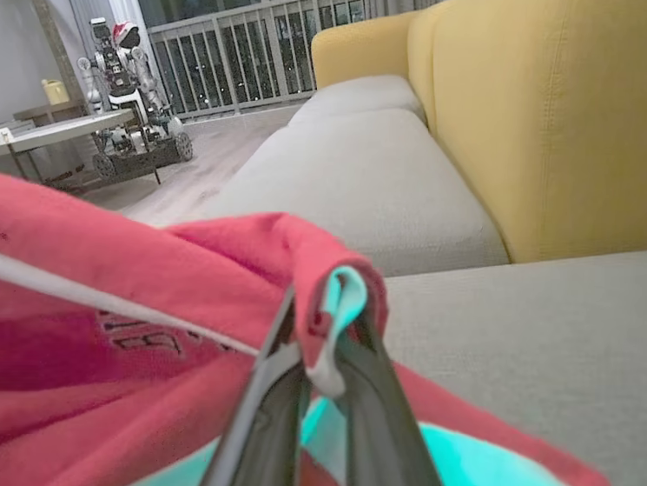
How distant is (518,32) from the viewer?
54.9cm

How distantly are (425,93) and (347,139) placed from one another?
2.277 feet

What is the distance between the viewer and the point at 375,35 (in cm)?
244.1

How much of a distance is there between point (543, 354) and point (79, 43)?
3933 millimetres

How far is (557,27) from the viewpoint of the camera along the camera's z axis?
47.5 centimetres

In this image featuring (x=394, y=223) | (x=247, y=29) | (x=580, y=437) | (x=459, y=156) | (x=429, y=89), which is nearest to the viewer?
(x=580, y=437)

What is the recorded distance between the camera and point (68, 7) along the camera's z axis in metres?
3.163

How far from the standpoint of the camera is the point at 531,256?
595 mm

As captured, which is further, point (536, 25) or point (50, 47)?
point (50, 47)

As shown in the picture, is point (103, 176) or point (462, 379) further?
point (103, 176)

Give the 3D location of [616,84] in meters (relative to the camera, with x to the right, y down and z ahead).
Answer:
(0.320, -0.173, 0.464)

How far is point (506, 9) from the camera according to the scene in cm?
61.6

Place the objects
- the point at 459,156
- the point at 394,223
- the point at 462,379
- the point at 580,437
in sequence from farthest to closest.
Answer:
the point at 459,156 > the point at 394,223 > the point at 462,379 > the point at 580,437

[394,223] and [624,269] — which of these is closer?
[624,269]

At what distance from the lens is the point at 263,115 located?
368.2cm

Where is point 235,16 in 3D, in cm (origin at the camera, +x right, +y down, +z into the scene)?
(-73.4, -190.1, 350.9)

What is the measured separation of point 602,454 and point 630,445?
0.018 m

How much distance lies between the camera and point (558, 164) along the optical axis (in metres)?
0.522

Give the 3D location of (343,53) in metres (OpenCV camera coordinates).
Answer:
(0.121, -1.140, 2.551)

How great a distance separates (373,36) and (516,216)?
2.175m

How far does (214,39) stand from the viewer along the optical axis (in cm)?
361.6

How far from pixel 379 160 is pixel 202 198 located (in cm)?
139.4

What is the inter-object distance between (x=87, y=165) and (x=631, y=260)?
347.0 cm
